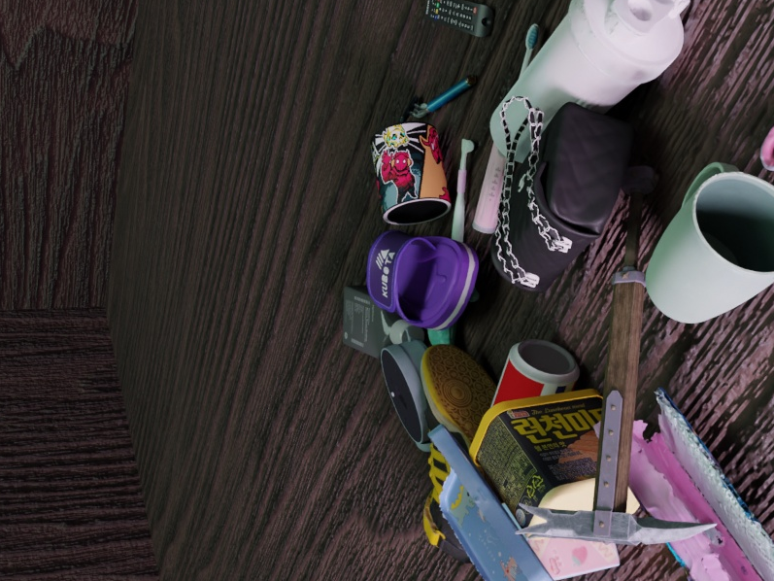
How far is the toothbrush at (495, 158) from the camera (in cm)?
92.8
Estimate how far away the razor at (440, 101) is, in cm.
106.0
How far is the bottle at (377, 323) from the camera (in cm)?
118.8
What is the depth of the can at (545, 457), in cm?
78.4
